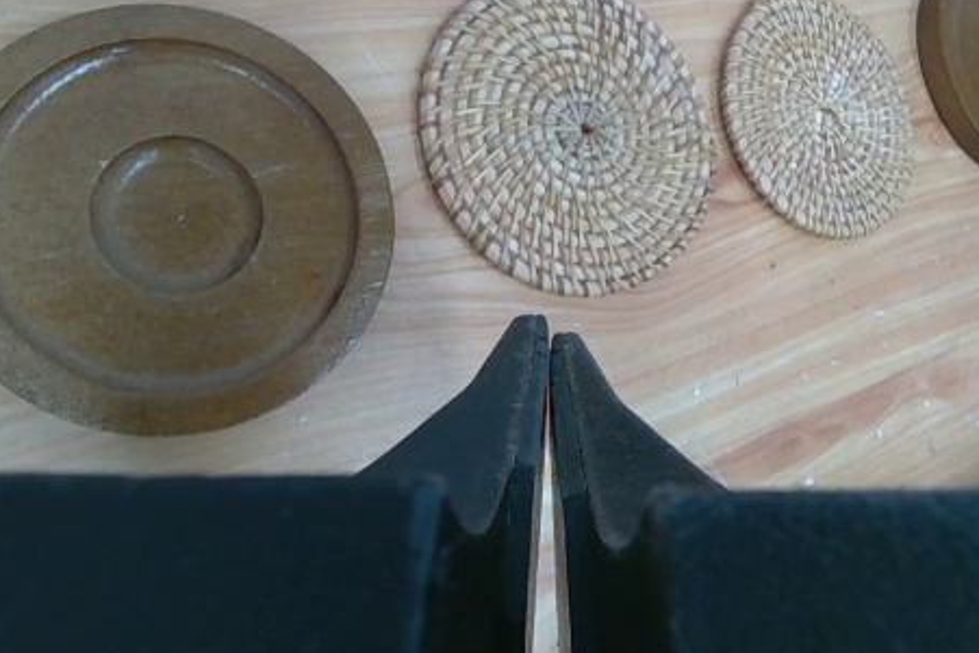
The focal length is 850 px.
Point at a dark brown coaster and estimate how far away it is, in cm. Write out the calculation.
Pixel: (153, 207)
Opposite edges: (154, 7), (154, 432)
Size in pixels = 432 - 7 = 425 px
Real size ≈ 10.6 cm
Depth = focal length × real size / size in pixels = 850 × 10.6 / 425 = 21.2 cm
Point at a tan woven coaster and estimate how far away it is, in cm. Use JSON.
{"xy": [567, 137], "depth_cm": 27.2}
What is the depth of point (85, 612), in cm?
3.0
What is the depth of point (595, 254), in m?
0.268
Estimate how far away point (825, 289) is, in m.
0.317
